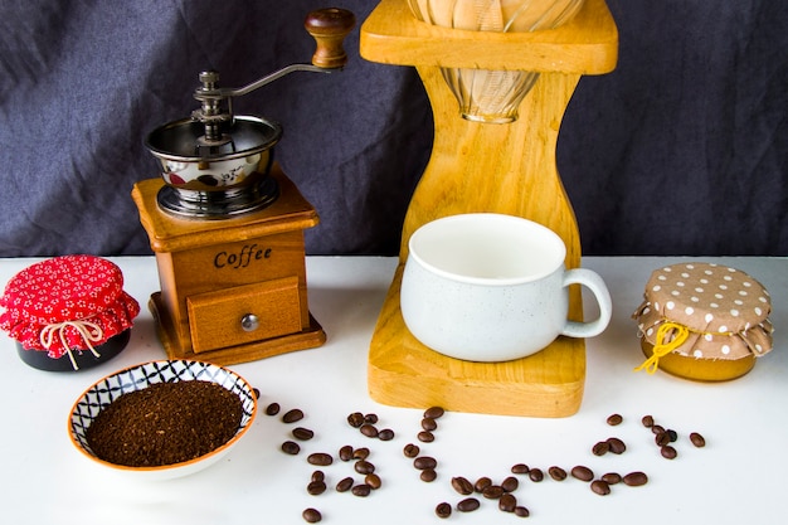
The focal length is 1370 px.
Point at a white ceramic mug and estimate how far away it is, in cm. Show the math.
Location: (494, 288)
Opposite edges: (403, 276), (609, 304)
Apparent size = √((609 − 403)² + (304 − 276)²) = 208 px
Actual size ≈ 12.4 cm
Distance from the camera = focal length × actual size ÷ apparent size = 1370 × 12.4 ÷ 208 = 81.7 cm
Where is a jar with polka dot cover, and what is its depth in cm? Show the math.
Location: (704, 321)
Opposite edges: (633, 317), (771, 324)
Apparent size = √((771 − 633)² + (324 − 317)²) = 138 px
Actual size ≈ 8.3 cm
Distance from the camera = focal length × actual size ÷ apparent size = 1370 × 8.3 ÷ 138 = 82.4 cm
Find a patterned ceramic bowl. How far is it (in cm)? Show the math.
Location: (164, 441)
Opposite edges: (71, 428), (254, 403)
Apparent size = √((254 − 71)² + (428 − 403)²) = 185 px
Actual size ≈ 10.8 cm
Distance from the camera = focal length × actual size ÷ apparent size = 1370 × 10.8 ÷ 185 = 80.0 cm
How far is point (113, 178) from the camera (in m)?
0.976
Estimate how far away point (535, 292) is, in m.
0.798
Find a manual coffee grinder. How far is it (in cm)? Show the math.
Location: (233, 224)
Opposite edges: (213, 360), (311, 13)
Apparent size = √((311 − 213)² + (360 − 13)²) = 361 px
Actual size ≈ 22.1 cm
Distance from the camera = focal length × actual size ÷ apparent size = 1370 × 22.1 ÷ 361 = 83.9 cm
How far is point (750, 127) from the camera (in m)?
0.956
